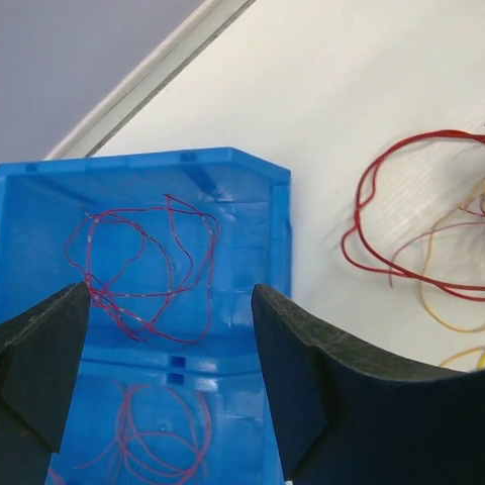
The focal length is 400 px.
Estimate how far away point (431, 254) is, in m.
0.32
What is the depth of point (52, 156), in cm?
46.2
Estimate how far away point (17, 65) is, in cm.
35.1
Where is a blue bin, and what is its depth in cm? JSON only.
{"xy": [45, 199], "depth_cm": 36.8}
